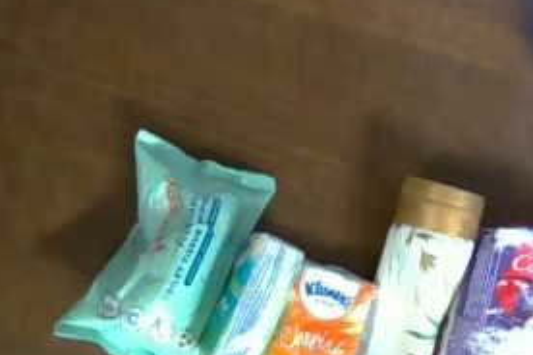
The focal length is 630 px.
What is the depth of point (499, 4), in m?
0.41
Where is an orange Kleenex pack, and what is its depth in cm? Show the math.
Position in the image: (313, 350)
Edges: (281, 322), (358, 347)
Span in the image = sqrt((358 - 281)^2 + (347 - 322)^2) = 81 px
Actual span: about 4.6 cm
Depth = focal length * actual span / span in the image = 630 * 4.6 / 81 = 35.8 cm
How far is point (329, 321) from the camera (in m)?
0.35
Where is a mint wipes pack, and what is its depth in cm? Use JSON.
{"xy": [141, 313], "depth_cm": 32.0}
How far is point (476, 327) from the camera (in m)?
0.34
